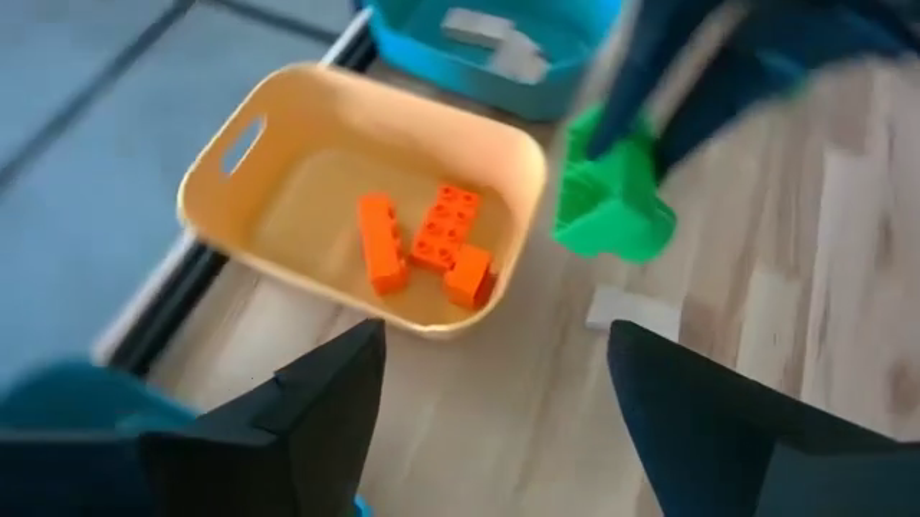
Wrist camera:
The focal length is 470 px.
Q: If you extend the line from the bright green block at (x=614, y=220) through the red-orange block at (x=381, y=243) beyond the red-orange block at (x=381, y=243), does it keep heading left or right horizontally?
A: left
Q: Does the bright green block at (x=614, y=220) sit sideways between the red-orange block at (x=381, y=243) and the image's left edge?
A: no
Q: Suppose you skip the red-orange block at (x=381, y=243) except when it is farther from the camera than the bright green block at (x=614, y=220). Do you skip the red-orange block at (x=381, y=243)?
A: no
